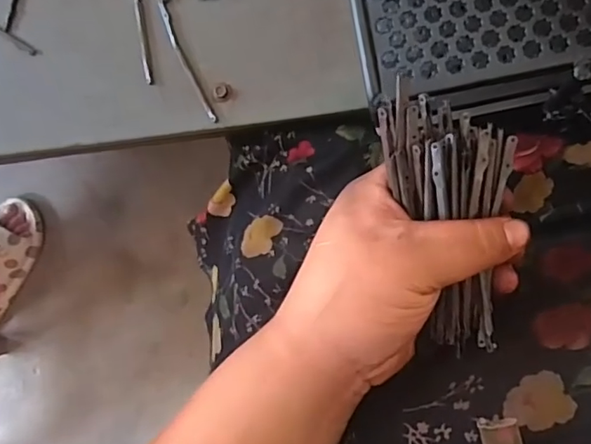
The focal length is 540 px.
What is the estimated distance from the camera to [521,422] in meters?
0.226

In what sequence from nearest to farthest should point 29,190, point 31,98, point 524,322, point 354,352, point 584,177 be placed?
point 354,352
point 524,322
point 584,177
point 31,98
point 29,190

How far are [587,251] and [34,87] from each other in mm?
388

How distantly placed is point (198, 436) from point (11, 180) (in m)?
0.894

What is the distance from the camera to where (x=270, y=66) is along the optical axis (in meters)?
0.371

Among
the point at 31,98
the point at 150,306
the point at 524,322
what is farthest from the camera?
the point at 150,306

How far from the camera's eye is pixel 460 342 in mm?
249

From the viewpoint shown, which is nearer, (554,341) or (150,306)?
(554,341)

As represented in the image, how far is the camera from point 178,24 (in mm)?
378

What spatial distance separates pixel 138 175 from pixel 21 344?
0.350 metres

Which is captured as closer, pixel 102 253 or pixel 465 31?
pixel 465 31

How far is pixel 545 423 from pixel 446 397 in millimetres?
43

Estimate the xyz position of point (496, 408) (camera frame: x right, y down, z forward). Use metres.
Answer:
(0.089, 0.082, 0.233)

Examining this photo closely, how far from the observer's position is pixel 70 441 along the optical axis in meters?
0.961

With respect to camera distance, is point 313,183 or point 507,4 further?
point 313,183

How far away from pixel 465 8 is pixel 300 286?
15.3 cm

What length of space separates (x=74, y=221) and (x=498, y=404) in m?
0.890

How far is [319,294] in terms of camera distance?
0.231m

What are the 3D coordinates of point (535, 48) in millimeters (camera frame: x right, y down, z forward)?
(111, -81, 239)

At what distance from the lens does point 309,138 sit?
381mm

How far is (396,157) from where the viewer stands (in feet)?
0.754

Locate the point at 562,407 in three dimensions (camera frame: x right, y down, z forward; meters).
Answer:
(0.114, 0.079, 0.223)

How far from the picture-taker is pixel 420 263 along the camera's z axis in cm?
21.8
